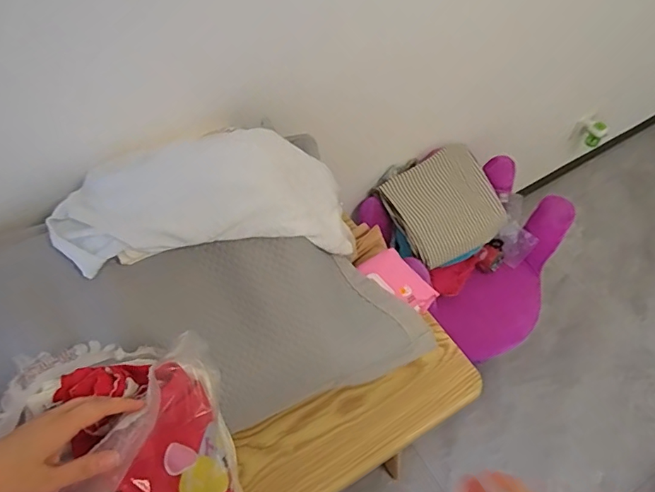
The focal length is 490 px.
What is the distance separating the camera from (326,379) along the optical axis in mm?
721

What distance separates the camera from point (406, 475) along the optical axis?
4.358 feet

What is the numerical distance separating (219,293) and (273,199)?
0.153m

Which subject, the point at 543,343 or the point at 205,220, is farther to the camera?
the point at 543,343

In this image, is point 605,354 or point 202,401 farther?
point 605,354

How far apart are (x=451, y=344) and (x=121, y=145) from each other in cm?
60.2

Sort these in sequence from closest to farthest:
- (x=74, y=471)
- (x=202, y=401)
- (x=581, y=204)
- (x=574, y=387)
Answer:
1. (x=74, y=471)
2. (x=202, y=401)
3. (x=574, y=387)
4. (x=581, y=204)

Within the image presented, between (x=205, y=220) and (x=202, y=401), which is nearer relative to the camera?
(x=202, y=401)

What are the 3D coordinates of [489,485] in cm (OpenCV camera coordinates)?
(18.8, 27.9, 57.9)

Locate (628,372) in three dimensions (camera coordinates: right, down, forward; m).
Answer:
(0.887, 0.373, 1.492)

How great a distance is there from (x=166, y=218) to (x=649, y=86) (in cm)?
178.8

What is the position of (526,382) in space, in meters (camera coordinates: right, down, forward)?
(0.599, 0.410, 1.509)

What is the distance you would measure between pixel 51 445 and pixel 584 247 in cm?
172.5

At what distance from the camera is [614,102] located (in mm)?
1697

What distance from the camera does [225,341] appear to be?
2.217ft

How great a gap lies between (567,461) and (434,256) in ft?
2.343

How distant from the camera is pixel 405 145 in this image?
3.951 feet

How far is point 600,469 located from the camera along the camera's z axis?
137.4 cm

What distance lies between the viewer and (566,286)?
1.643 metres

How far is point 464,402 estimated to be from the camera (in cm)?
78.0

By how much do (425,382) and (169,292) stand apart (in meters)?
0.422

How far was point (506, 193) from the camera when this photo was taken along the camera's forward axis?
1.328m

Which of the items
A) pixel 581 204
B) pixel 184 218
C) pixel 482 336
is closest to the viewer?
pixel 184 218
